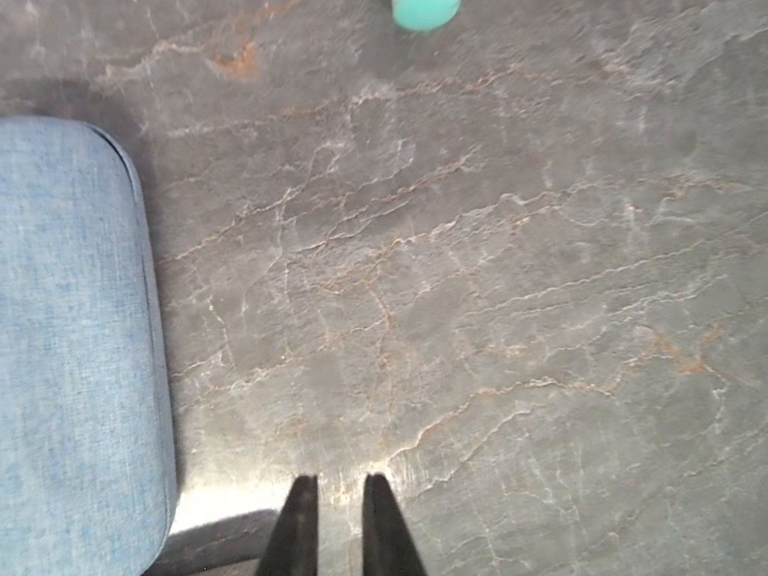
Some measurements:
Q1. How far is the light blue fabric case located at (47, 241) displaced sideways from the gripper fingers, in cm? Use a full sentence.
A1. With respect to the gripper tips, the lateral displacement of the light blue fabric case located at (47, 241) is 9.8 cm left.

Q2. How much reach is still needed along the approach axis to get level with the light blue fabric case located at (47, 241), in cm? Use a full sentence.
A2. Depth-wise, along the approach, the light blue fabric case located at (47, 241) lies in front of the fingers by 7.2 cm.

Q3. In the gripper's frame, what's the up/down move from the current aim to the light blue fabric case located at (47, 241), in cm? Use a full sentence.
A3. In the gripper frame, the vertical correction needed to align with the light blue fabric case located at (47, 241) is 2.4 cm up.

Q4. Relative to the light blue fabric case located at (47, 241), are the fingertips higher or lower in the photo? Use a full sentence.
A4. In the photo, the fingertips appear lower than the light blue fabric case located at (47, 241).

